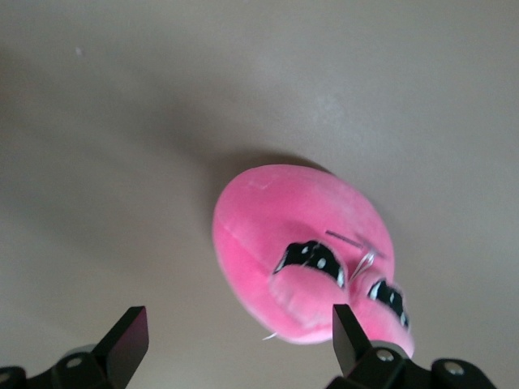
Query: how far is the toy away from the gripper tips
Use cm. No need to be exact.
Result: 7 cm.
